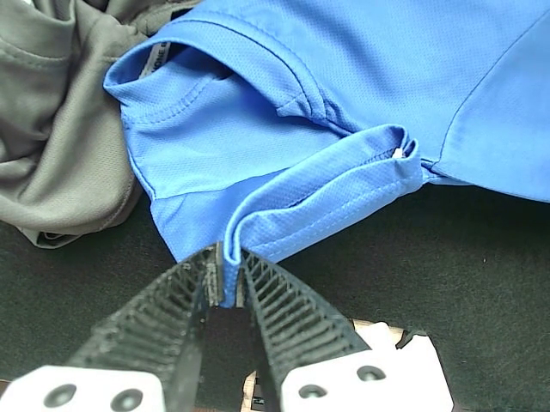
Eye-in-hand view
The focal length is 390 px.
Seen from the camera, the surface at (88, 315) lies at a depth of 12.1 in.
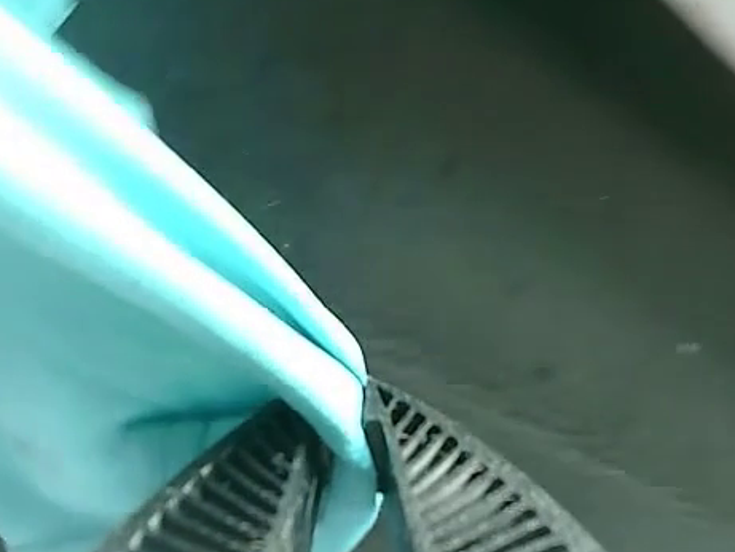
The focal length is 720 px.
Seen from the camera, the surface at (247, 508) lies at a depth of 3.7 in.
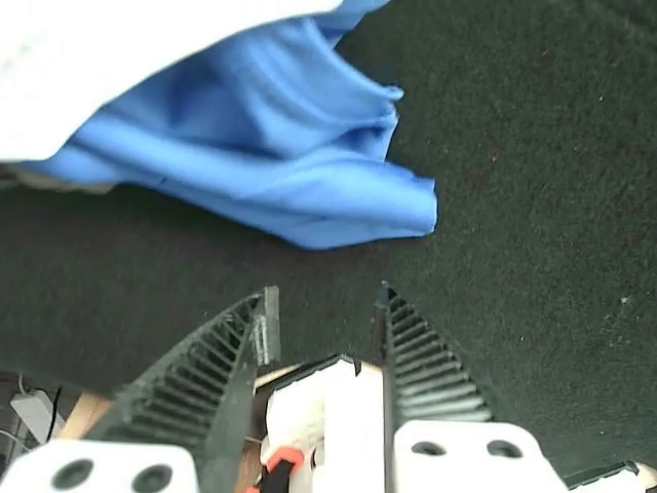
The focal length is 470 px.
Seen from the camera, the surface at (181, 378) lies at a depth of 3.7 in.
